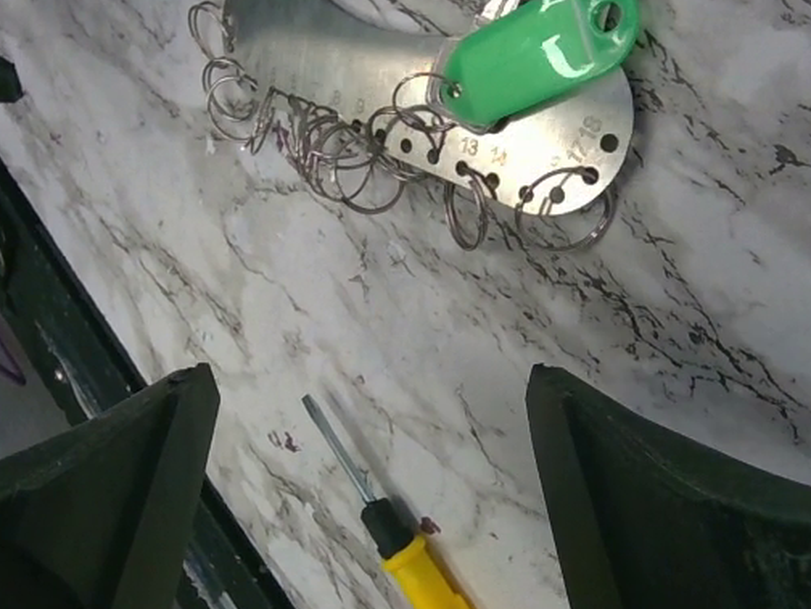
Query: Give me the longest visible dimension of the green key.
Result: 5.0cm
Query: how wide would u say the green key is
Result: 2.2cm
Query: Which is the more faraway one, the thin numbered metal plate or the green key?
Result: the thin numbered metal plate
